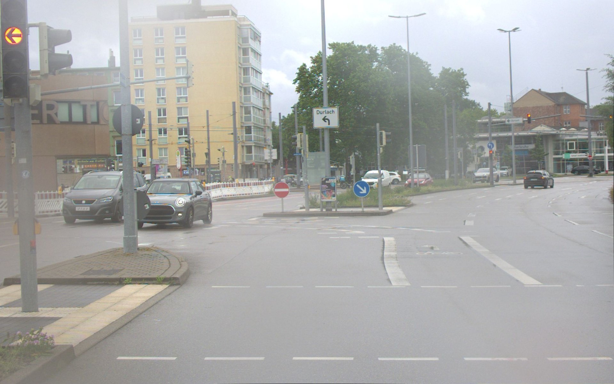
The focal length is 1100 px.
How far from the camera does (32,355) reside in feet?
28.2

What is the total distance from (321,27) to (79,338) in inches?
1219

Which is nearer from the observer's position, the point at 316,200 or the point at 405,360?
the point at 405,360

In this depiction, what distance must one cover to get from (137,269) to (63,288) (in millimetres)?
1965

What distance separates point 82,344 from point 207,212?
2258 centimetres

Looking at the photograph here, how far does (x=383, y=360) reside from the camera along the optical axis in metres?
9.08

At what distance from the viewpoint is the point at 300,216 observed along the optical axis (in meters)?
40.1

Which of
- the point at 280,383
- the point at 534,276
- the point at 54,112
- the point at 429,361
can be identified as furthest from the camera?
the point at 54,112

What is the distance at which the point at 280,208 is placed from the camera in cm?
4000

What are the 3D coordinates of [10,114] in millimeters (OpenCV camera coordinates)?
(-12866, -3187, 47840)

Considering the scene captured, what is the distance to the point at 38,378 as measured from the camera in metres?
7.78

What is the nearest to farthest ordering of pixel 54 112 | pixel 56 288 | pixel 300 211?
pixel 56 288 → pixel 300 211 → pixel 54 112

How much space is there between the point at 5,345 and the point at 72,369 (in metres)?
1.48

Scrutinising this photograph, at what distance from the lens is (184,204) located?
105 feet

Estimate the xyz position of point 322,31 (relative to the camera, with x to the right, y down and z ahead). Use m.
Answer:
(0.64, -5.72, 40.25)

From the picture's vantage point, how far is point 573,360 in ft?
29.8

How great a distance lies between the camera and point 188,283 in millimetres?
15078

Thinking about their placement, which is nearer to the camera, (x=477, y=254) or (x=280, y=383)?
(x=280, y=383)

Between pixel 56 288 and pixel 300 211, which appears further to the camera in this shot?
pixel 300 211

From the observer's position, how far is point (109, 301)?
521 inches

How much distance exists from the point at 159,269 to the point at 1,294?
300cm

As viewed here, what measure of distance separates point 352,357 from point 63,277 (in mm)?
7098

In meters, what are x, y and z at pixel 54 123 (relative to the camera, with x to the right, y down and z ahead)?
(-14.32, -3.67, 62.68)
